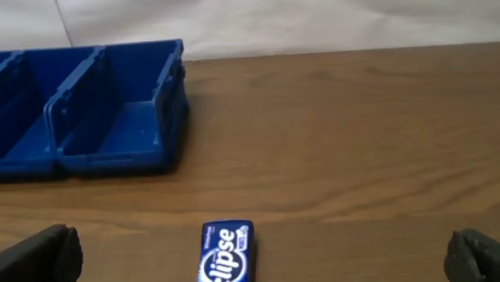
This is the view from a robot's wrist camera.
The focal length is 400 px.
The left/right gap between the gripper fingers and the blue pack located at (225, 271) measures 3 cm left.
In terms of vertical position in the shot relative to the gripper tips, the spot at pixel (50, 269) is further down.
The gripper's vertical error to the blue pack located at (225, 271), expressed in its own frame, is 14 cm down.
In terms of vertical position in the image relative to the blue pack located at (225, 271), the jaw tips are further up.
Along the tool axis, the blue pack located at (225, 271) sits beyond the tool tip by 10 cm.
